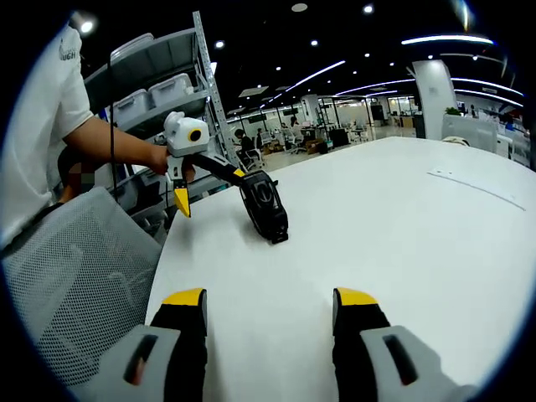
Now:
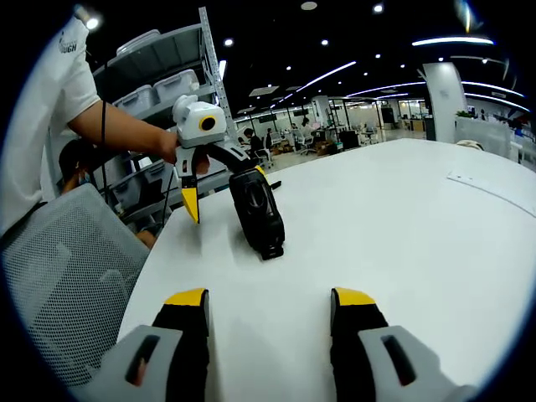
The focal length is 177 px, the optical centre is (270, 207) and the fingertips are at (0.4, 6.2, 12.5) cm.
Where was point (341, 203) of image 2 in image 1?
[334, 197]
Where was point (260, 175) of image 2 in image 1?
[266, 175]
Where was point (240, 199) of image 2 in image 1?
[251, 196]
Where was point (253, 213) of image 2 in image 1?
[262, 206]
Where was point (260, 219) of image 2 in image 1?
[268, 212]
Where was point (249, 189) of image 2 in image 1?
[260, 187]
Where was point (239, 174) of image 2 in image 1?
[249, 175]
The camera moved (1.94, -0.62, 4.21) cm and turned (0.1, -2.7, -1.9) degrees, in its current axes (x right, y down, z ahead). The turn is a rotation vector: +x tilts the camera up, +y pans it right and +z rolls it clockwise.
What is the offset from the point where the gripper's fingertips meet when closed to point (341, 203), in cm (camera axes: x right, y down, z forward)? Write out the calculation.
Match in image 1: (334, 197)
Lens distortion: small
Corrected for the turn = (334, 197) rotated by (-0.1, 2.7, 1.9) degrees = (344, 199)
Disparity in y = 199 − 203 = -4 px, too small to triangulate
Estimated depth ≈ 25.8 cm
Right of the camera ≈ 10.8 cm
Down from the camera ≈ -0.7 cm
From the fingertips = (right, down, depth) − fingertips = (10.8, -0.7, 25.8) − (0.4, 6.2, 12.5) = (10.4, -6.9, 13.3) cm
Is that point where the fingertips would close? no
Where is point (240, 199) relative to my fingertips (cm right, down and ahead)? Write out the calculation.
Match in image 1: (251, 196)
Lens distortion: small
Corrected for the turn = (251, 196) rotated by (-0.1, 2.7, 1.9) degrees = (260, 196)
Disparity in x = 260 − 240 = 20 px
Pixels from centre = 260 − 270 = -10 px
Depth = (focal length × move right − pixels from centre × move ahead) / disparity = (177 × 1.94 − (-10) × 4.21) / 20 = (343.38 − (-42.1)) / 20 = 385.48 / 20 = 19.3 cm
Right of the camera = (x − centre x) × depth / focal length = (240 − 270) × 19.3 / 177 = -3.3 cm
Down from the camera = (y − centre y) × depth / focal length = (199 − 207) × 19.3 / 177 = -0.9 cm
From the fingertips = (right, down, depth) − fingertips = (-3.3, -0.9, 19.3) − (0.4, 6.2, 12.5) = (-3.7, -7.1, 6.8) cm
Is that point where the fingertips would close? no
